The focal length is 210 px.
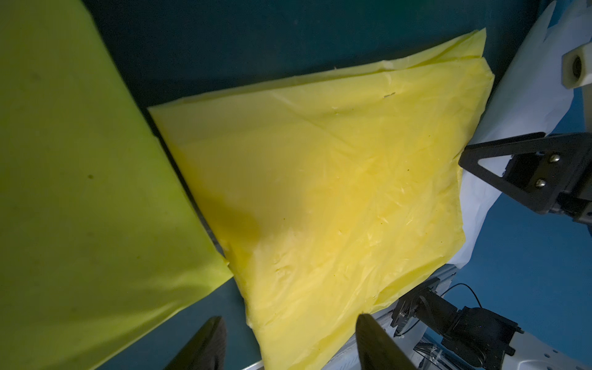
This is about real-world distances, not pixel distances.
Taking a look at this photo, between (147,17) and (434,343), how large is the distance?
90.4 centimetres

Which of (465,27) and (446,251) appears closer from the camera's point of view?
(465,27)

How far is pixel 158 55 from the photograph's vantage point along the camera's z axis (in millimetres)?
77

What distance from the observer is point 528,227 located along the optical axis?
19.41 inches

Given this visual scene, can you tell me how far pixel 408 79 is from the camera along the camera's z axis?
0.141 meters

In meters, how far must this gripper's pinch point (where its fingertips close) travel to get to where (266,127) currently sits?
0.080

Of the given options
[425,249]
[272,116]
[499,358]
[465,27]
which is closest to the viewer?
[272,116]

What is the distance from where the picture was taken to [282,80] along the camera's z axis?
0.100 meters

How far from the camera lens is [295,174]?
0.381 ft

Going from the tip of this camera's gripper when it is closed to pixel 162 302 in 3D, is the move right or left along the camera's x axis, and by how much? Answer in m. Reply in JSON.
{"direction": "left", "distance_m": 0.067}

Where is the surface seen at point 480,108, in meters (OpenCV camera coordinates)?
(0.195, -0.078, 0.215)

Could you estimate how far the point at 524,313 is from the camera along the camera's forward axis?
0.523 metres

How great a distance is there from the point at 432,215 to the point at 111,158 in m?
0.274

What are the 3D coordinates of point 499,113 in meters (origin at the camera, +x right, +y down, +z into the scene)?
(0.237, -0.081, 0.238)

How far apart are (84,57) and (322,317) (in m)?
0.201

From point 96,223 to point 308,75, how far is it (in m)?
0.112

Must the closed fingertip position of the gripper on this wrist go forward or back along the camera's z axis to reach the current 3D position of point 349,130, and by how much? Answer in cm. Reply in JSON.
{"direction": "forward", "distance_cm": 3.1}

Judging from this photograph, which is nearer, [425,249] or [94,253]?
[94,253]

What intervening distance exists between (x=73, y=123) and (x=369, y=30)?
143mm

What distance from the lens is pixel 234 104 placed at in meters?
0.093

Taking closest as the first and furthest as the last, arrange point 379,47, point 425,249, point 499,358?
point 379,47 → point 425,249 → point 499,358

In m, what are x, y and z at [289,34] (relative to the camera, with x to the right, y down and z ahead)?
(-0.002, -0.068, 0.097)

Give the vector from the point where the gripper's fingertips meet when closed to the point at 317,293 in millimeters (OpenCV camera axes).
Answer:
(18, 26, 65)

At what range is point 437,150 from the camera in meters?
0.194

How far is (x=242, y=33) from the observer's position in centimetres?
8.8

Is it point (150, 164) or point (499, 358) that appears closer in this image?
point (150, 164)
